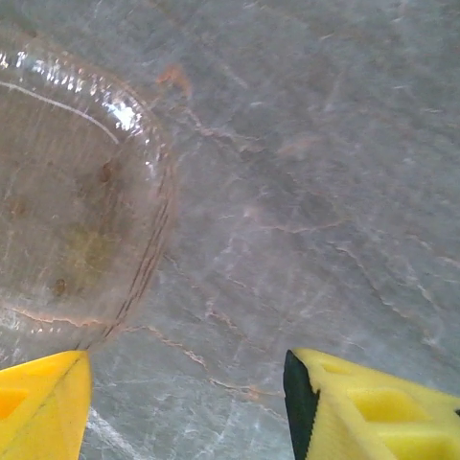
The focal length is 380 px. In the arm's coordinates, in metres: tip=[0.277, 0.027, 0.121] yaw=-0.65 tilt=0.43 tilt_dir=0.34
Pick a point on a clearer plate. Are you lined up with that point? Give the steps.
Clearer plate: at (27, 186)
Where the gripper would land: (137, 277)
Gap right in the picture ~ -0.053 m
Gap up in the picture ~ 0.049 m
Picture right, in the arm's axes = (cos(yaw), sin(yaw)) = (cos(-0.65), sin(-0.65)) = (0.796, -0.605)
Picture up, in the arm's axes = (-sin(yaw), cos(yaw)) = (0.605, 0.796)
Move = gap right * picture right + gap up * picture up = -0.053 * (0.796, -0.605) + 0.049 * (0.605, 0.796) = (-0.013, 0.071) m
New position = tip + move = (0.277, 0.027) + (-0.013, 0.071) = (0.264, 0.098) m
Length of the move = sqrt((-0.013)**2 + 0.071**2) = 0.072 m
Lined up (within 0.02 m)? 0.072 >= 0.02, so no
